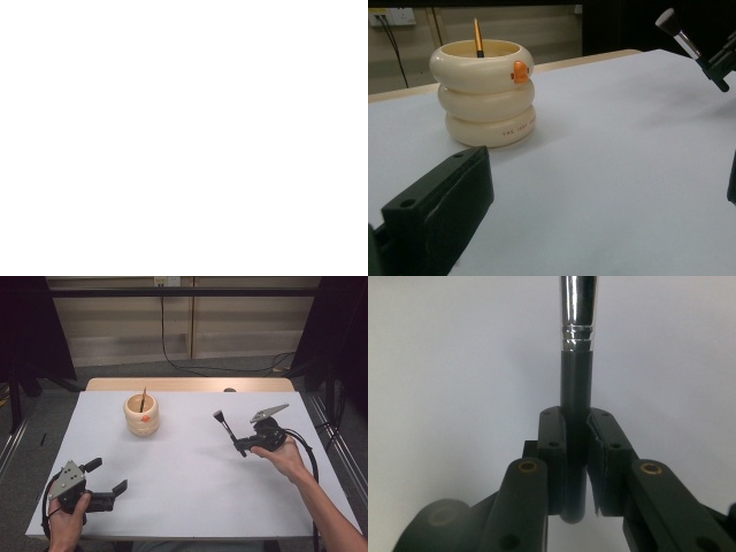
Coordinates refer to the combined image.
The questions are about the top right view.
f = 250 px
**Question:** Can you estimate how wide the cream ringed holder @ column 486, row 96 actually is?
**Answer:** 98 millimetres

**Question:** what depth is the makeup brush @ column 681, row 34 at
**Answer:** 334 millimetres

